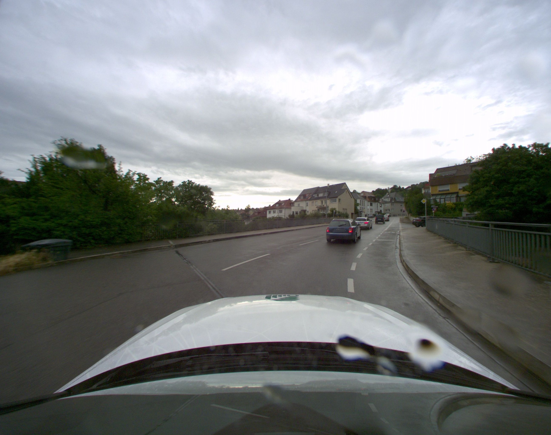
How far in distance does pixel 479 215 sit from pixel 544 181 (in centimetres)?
563

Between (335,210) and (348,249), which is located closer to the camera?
(348,249)

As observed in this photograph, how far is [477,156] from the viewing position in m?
49.3

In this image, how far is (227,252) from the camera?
9.07 metres

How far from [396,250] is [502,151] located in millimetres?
21117

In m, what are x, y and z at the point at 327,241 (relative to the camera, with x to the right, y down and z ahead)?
(2.95, 1.52, 12.67)

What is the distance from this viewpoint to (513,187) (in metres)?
18.9

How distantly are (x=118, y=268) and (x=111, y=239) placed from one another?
685 centimetres

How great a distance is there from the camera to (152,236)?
15.1 m

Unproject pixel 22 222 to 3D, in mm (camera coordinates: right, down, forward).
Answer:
(-10289, 230, 8262)

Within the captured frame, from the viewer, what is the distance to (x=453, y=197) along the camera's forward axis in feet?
152

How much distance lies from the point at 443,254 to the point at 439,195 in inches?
1828

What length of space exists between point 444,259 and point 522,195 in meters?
20.5

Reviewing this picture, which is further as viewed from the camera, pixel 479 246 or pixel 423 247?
pixel 423 247

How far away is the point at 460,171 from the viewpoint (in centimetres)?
4217

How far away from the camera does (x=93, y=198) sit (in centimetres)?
1026

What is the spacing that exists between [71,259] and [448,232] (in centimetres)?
1752

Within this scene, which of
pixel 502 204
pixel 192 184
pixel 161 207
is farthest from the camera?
pixel 192 184

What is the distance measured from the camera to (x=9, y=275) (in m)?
5.49

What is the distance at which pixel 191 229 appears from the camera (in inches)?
611

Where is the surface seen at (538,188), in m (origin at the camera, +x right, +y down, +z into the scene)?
(21.89, -2.28, 17.41)

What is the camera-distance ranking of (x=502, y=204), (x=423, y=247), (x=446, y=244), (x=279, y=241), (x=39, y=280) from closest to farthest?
(x=39, y=280)
(x=423, y=247)
(x=446, y=244)
(x=279, y=241)
(x=502, y=204)

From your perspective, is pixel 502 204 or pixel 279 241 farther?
pixel 502 204
